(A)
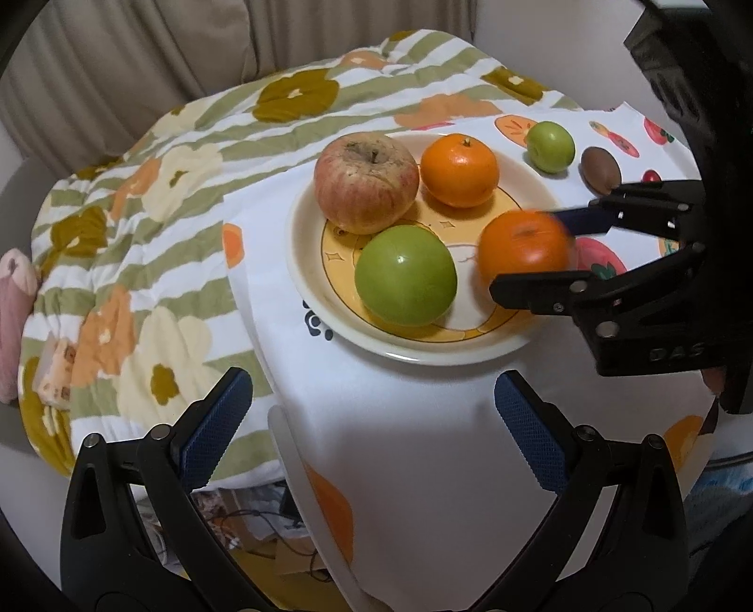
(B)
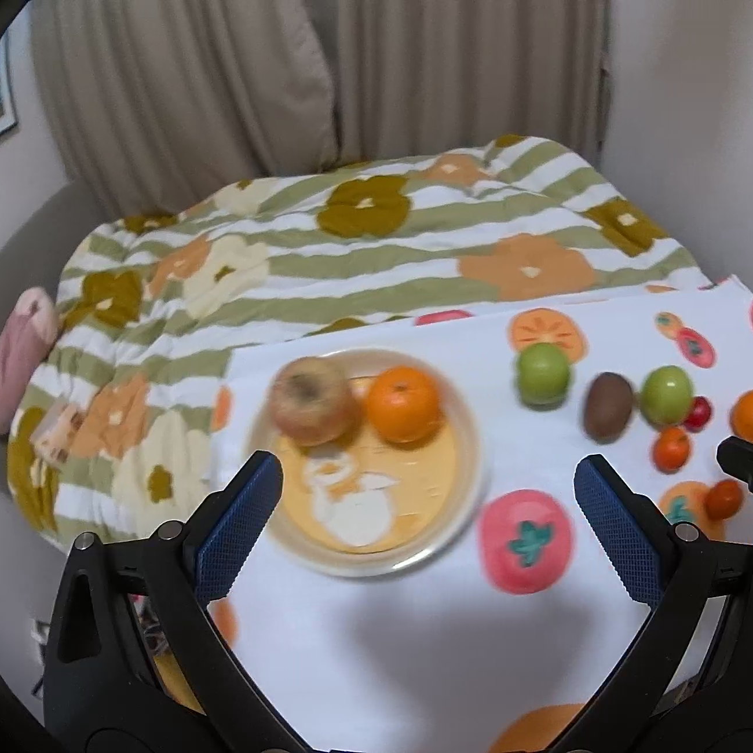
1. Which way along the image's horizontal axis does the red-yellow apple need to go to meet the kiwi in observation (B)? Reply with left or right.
right
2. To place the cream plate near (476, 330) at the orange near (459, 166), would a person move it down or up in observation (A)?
up
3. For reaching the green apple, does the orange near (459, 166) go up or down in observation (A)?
down
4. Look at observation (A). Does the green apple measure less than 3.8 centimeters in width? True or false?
false
